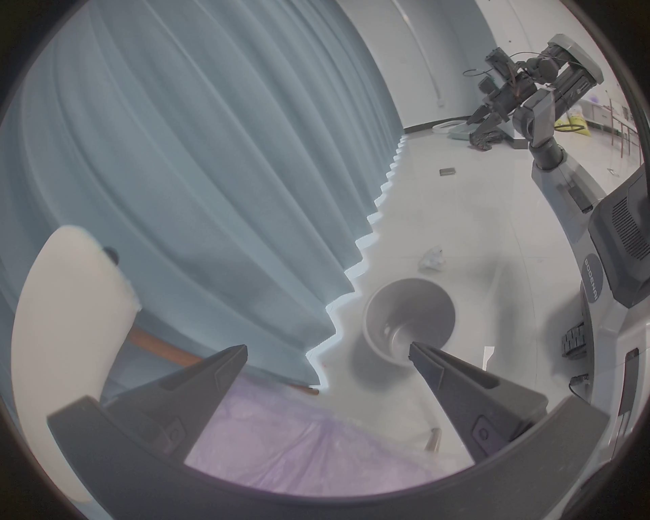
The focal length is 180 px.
Input: how much further is pixel (x=457, y=182) than pixel (x=481, y=299) from the cam
(A) 77.0 centimetres
(B) 40.6 centimetres
(C) 146.2 centimetres
(D) 277.7 centimetres
Output: B
Input: Which of pixel (x=476, y=187) or pixel (x=370, y=314) is the shorter distance from the camera?
(A) pixel (x=370, y=314)
(B) pixel (x=476, y=187)
Output: A
Input: What is the depth value of pixel (x=290, y=358)?
(A) 51.9 centimetres
(B) 28.2 centimetres
Output: A
Input: Distance of pixel (x=335, y=159) from the lens?
(A) 311.3 centimetres
(B) 113.3 centimetres
(C) 187.8 centimetres
(D) 68.4 centimetres
Output: D
Input: Guess how far pixel (x=309, y=349) is from the lens.
(A) 36.8 centimetres
(B) 22.4 centimetres
(C) 60.4 centimetres
Output: C
